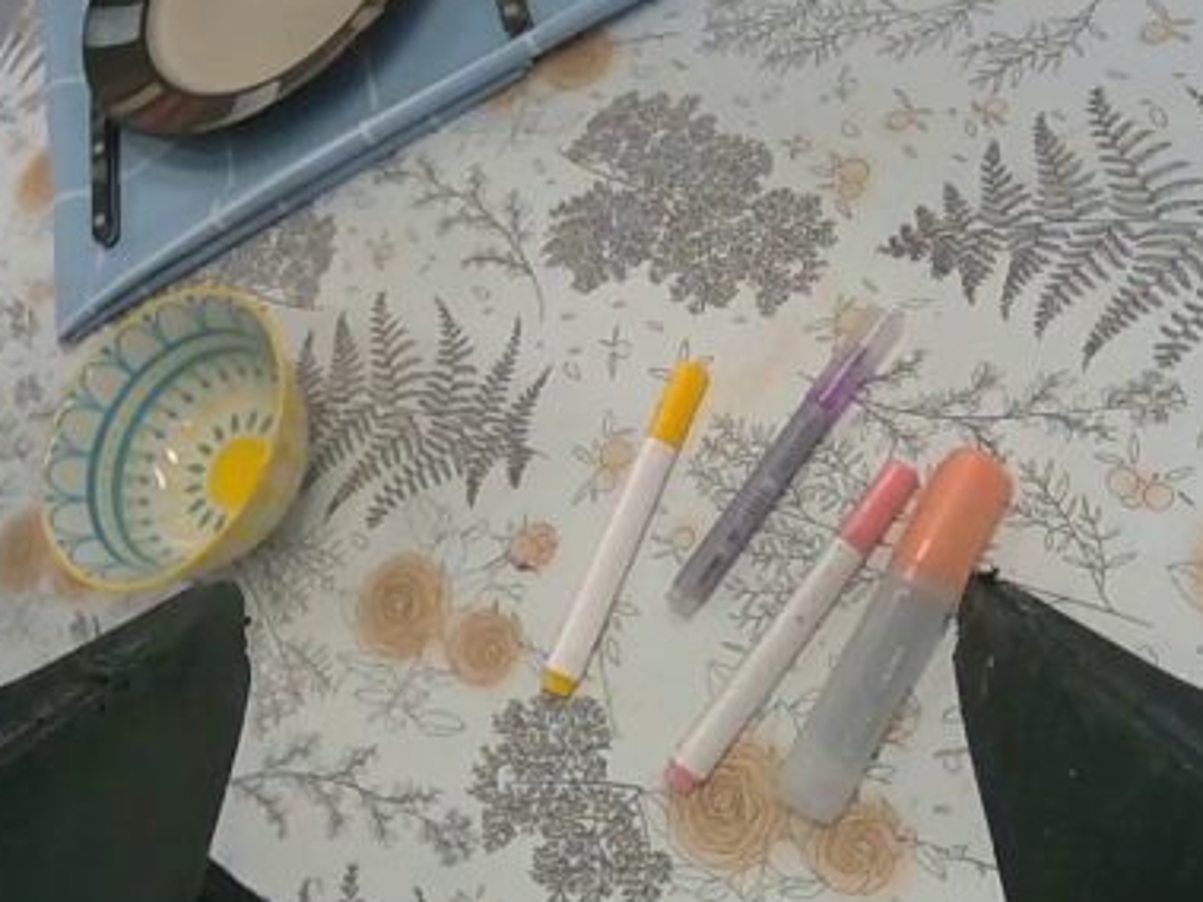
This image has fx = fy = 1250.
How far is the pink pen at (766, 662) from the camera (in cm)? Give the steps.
True size ≈ 12.5 cm
Opposite edges: (673, 790), (910, 468)
Size in pixels = √((910 − 673)² + (790 − 468)²) = 400 px
Depth = focal length × true size / size in pixels = 1250 × 12.5 / 400 = 39.1 cm
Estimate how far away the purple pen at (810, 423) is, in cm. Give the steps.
True size ≈ 12.0 cm
Opposite edges: (677, 611), (889, 313)
Size in pixels = √((889 − 677)² + (611 − 313)²) = 366 px
Depth = focal length × true size / size in pixels = 1250 × 12.0 / 366 = 41.0 cm
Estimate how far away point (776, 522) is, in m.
0.410
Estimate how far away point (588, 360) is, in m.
0.466
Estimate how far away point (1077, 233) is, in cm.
40.2
